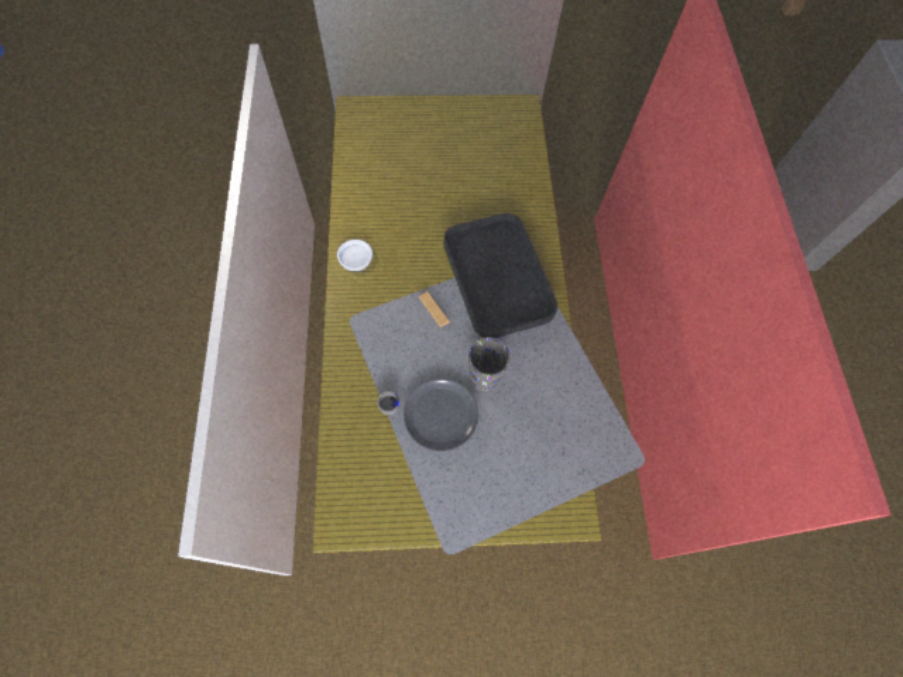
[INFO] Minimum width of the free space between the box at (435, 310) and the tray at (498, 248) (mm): 47 millimetres
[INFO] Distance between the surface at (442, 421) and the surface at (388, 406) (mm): 114 millimetres
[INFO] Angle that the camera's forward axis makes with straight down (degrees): 24 degrees
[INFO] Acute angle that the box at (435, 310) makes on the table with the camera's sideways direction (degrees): 56 degrees
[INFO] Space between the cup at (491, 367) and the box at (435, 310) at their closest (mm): 118 millimetres
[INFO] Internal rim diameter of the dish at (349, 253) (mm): 73 millimetres
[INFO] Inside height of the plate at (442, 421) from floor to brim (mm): 11 millimetres
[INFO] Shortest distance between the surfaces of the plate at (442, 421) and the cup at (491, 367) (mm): 17 millimetres
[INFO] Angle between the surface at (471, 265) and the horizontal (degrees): 0 degrees
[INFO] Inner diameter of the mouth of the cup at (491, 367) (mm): 74 millimetres
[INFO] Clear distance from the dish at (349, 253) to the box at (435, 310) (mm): 143 millimetres
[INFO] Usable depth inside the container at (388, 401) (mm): 19 millimetres
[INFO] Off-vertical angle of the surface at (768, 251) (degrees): 0 degrees
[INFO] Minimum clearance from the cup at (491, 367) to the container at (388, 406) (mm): 153 millimetres
